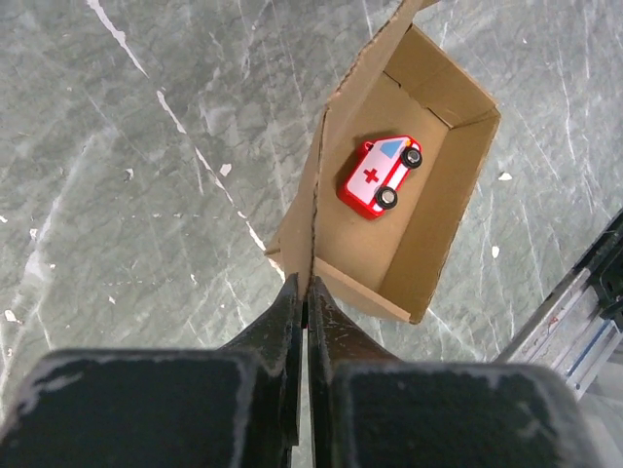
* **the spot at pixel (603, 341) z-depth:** 38.2 cm
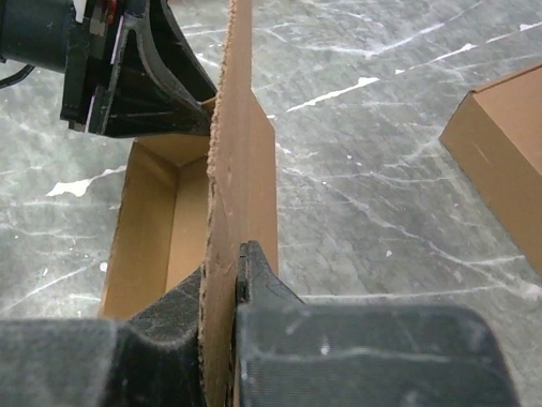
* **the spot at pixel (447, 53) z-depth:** 43.6 cm
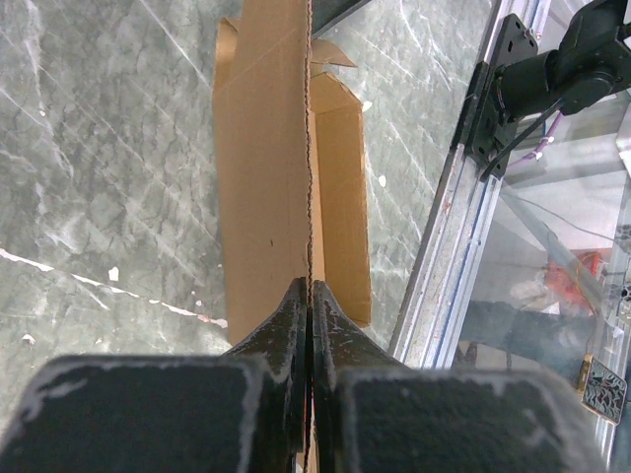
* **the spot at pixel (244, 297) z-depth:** 24.6 cm
